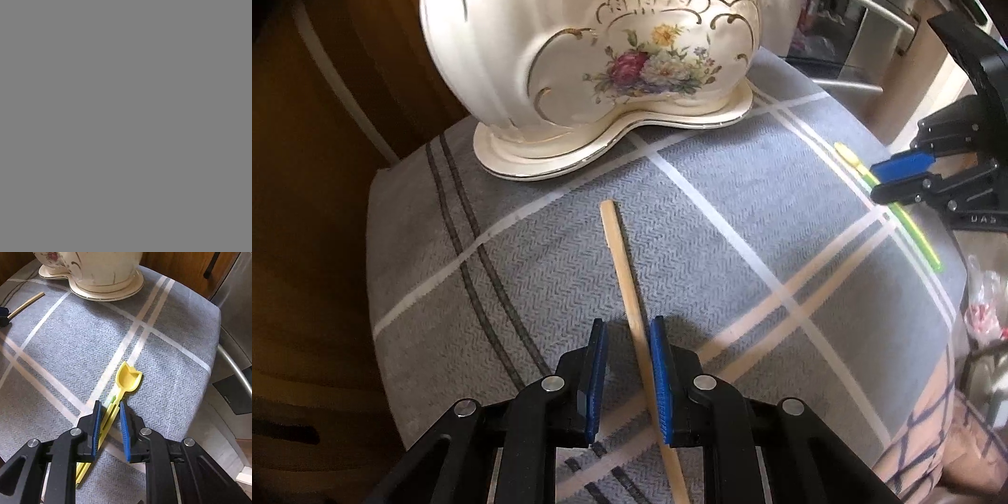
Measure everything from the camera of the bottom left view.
The range from the camera to the spot at pixel (195,367) is 5.7 in.
From the camera, the spot at pixel (220,369) is more distant than the yellow spoon located at (129,379) by 9.3 in.
Looking through the camera, the spot at pixel (35,398) is about 4.8 in away.
